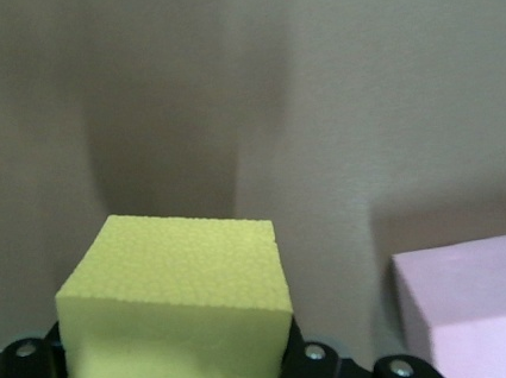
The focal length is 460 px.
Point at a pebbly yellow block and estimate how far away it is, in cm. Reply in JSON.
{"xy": [175, 310], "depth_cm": 11.3}
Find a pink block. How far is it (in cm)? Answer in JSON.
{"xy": [495, 310], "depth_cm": 17.2}
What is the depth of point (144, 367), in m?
0.116
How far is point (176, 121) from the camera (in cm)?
22.4
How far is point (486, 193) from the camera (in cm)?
21.6
